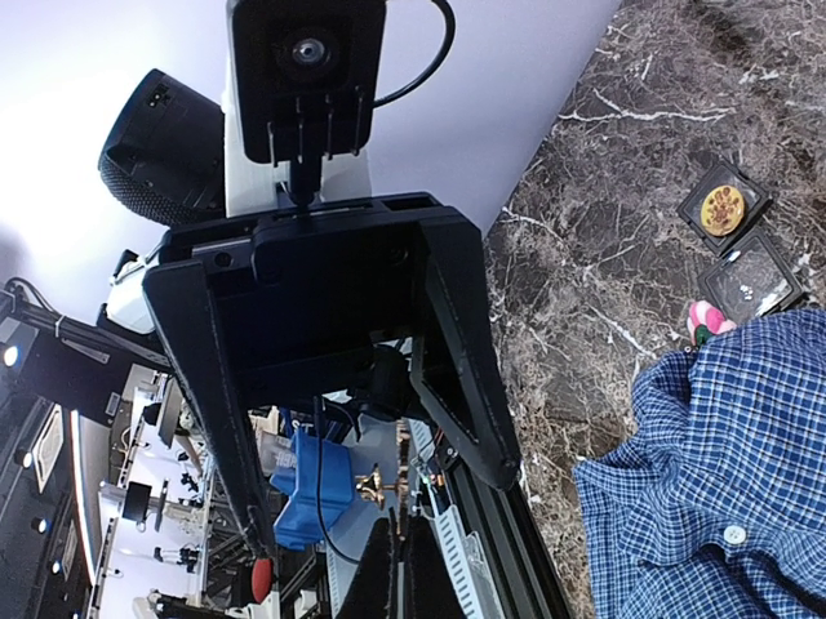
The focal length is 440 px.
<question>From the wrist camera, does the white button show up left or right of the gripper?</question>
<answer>Right.</answer>
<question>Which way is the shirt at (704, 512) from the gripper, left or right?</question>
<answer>Right.</answer>
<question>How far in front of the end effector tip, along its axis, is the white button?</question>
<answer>3.2cm.</answer>
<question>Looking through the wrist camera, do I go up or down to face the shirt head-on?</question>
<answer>Down.</answer>
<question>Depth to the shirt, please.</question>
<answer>15.3cm.</answer>
